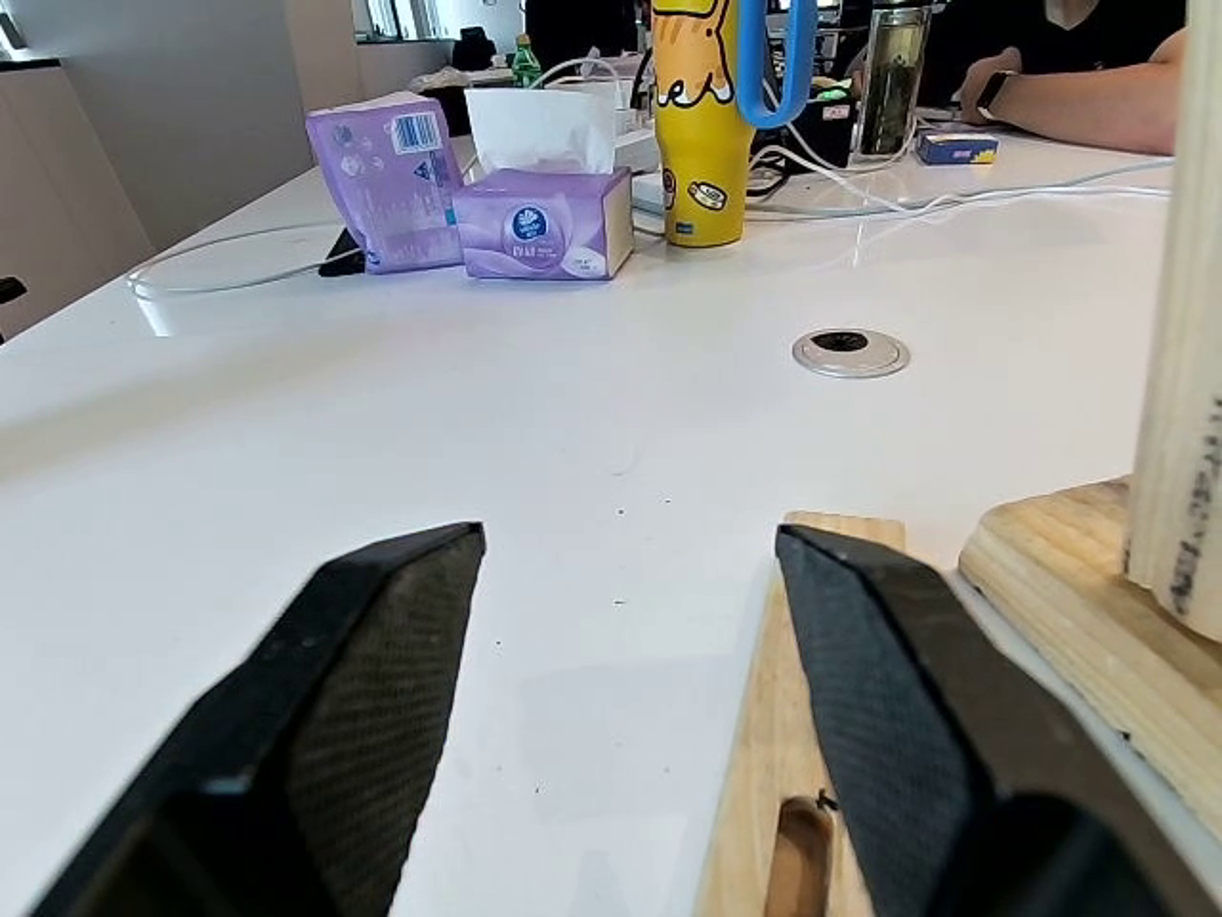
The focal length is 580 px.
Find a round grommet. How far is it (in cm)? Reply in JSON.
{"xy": [837, 352], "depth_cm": 31.3}
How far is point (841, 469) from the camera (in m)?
0.236
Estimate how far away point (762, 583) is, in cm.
18.9
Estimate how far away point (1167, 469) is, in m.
0.122
